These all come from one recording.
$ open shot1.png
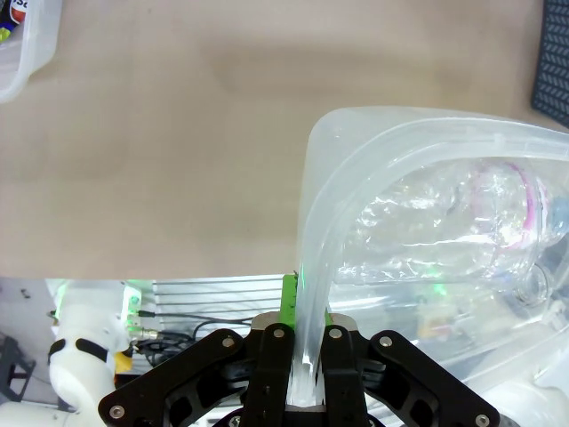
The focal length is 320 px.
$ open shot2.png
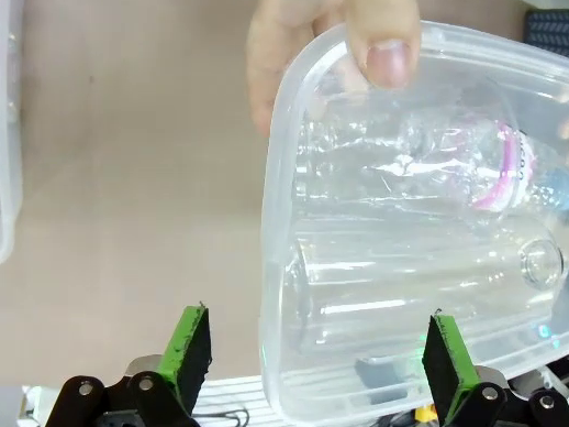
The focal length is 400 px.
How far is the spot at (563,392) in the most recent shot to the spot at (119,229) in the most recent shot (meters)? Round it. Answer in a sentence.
It comes to 2.01 meters.

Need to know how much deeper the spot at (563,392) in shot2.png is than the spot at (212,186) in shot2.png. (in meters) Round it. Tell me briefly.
Looks like 1.00 meters.

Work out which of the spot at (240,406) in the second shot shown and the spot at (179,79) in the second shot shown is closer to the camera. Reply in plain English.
The spot at (179,79) in the second shot shown, I think.

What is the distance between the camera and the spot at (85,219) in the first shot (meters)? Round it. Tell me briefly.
0.34 meters or so.

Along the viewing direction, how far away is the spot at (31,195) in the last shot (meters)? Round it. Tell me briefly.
Maybe 0.38 meters.

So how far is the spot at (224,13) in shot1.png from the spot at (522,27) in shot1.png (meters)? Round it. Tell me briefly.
0.43 meters

